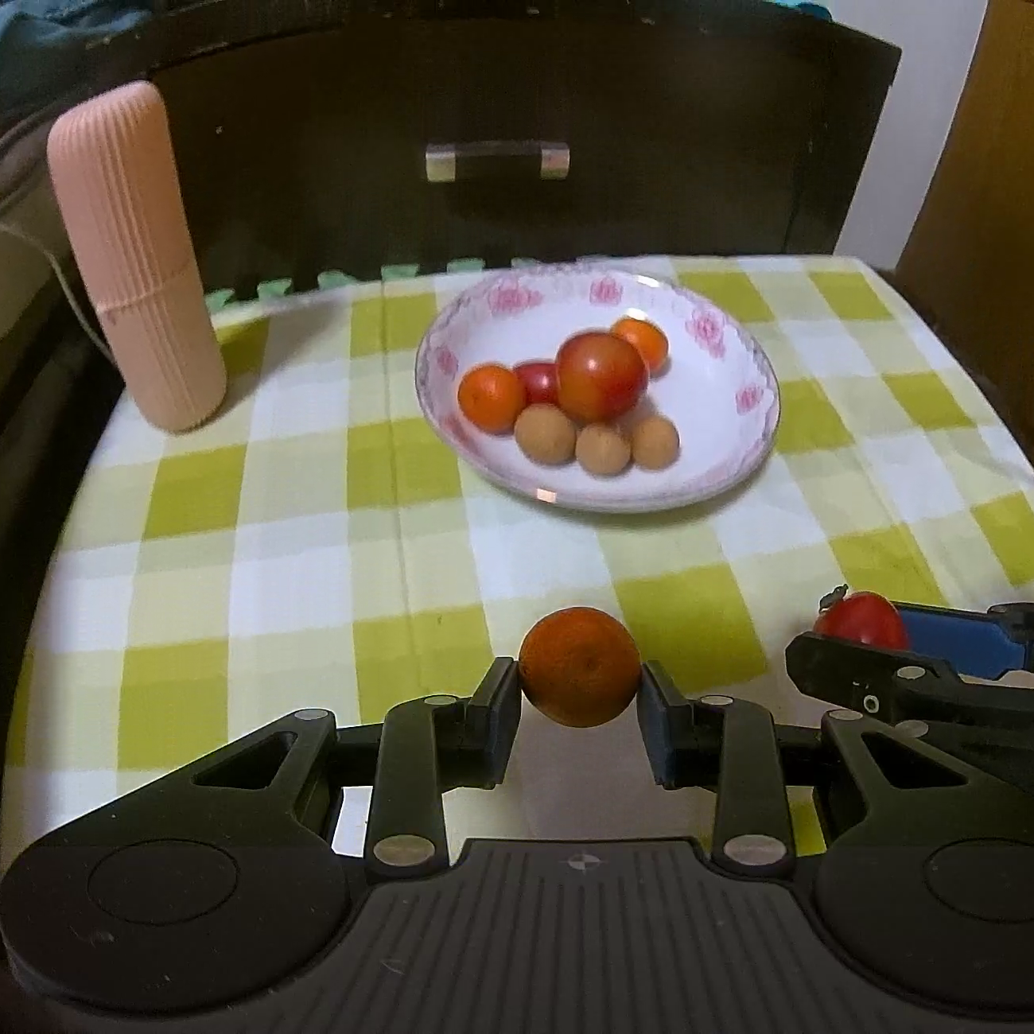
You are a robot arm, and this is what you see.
comparing the small orange at (577, 658) and the large tomato at (604, 375), the one that's actually smaller is the small orange.
The small orange at (577, 658) is the target; the vertical direction the white floral plate at (714, 389) needs to travel in the image is down.
In the photo, the large tomato at (604, 375) appears, relative to the tall pink ribbed cylinder, more to the right.
The side of the image the small orange at (577, 658) must move toward to reach the tall pink ribbed cylinder is the left.
Pushing the small orange at (577, 658) to the white floral plate at (714, 389) moves it, in depth from the camera, farther
The depth of the tall pink ribbed cylinder relative to the white floral plate at (714, 389), from the camera's perspective: closer.
